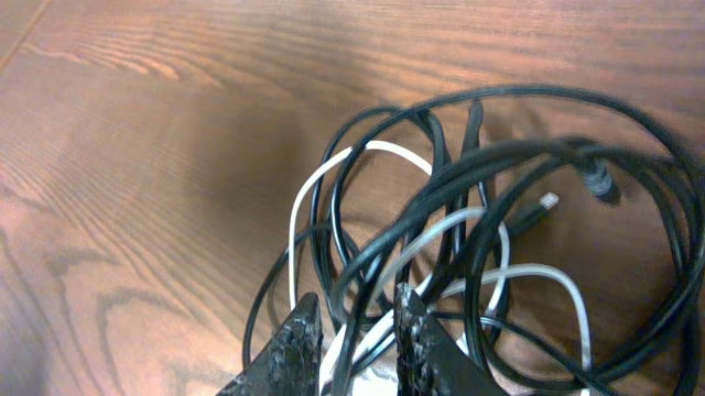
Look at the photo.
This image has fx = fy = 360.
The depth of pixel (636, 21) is 19.4 cm.
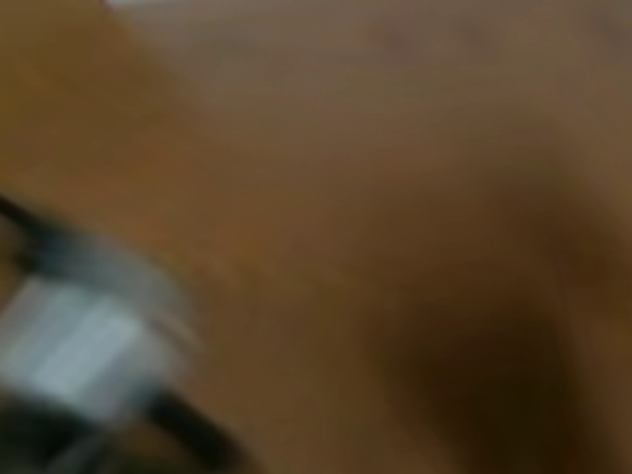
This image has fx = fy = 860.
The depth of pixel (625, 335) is 45.6 cm.
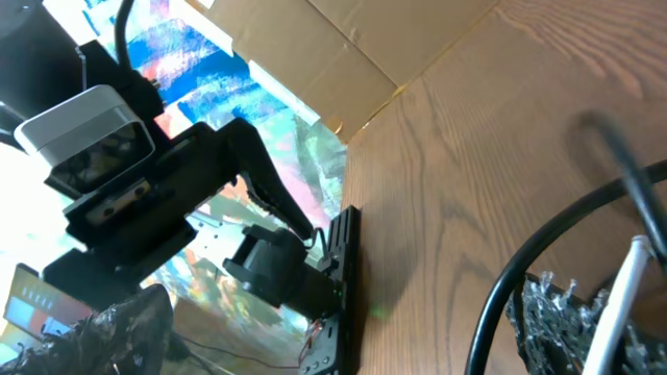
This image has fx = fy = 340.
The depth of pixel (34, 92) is 19.0 cm.
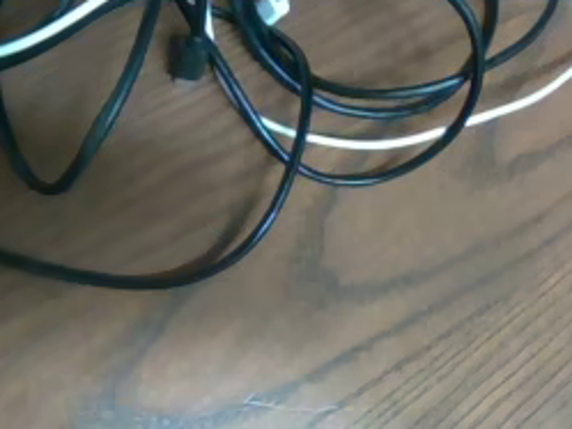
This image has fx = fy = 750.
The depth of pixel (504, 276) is 32.2 cm.
